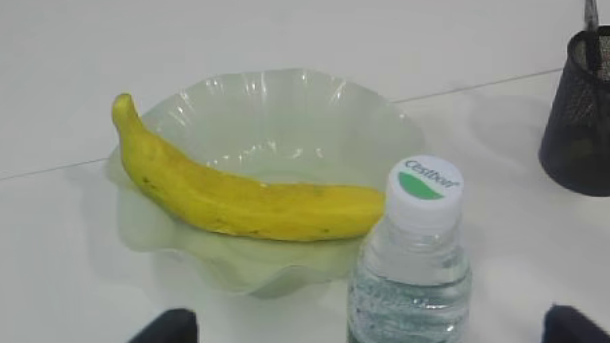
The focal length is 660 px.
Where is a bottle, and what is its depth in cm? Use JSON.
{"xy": [408, 290], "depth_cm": 29.4}
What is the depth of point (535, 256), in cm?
47.5
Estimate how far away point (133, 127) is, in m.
0.43
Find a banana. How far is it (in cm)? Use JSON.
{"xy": [217, 201], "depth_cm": 45.4}
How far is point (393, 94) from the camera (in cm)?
61.3
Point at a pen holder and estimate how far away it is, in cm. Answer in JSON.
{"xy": [607, 114], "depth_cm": 47.2}
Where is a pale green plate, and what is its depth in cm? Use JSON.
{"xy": [295, 125], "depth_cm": 53.4}
